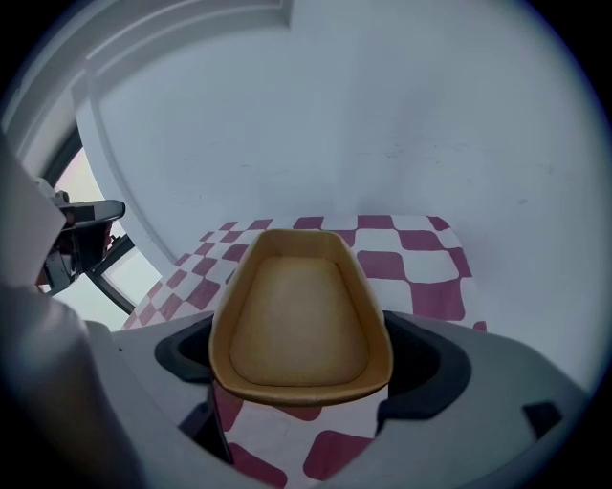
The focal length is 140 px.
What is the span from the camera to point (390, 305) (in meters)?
0.178

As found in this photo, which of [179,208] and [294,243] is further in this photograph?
[179,208]

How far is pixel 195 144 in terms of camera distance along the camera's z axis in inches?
16.80

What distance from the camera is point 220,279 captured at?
0.304 m

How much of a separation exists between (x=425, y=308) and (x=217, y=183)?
0.750m

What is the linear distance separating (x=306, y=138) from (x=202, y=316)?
743 mm

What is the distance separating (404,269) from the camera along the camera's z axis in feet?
0.705

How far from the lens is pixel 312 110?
1.675 feet

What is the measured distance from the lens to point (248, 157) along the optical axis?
541mm

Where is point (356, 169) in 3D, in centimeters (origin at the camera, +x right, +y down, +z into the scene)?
(20.4, -29.5, 52.8)

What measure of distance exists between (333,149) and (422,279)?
621mm

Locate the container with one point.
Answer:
(300, 321)

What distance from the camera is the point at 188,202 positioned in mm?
519

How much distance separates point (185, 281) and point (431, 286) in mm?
549

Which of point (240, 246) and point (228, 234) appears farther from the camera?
point (228, 234)

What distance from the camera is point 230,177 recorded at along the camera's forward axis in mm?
551

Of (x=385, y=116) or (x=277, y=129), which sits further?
(x=277, y=129)

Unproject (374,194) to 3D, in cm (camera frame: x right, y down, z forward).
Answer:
(26.3, -18.5, 50.7)
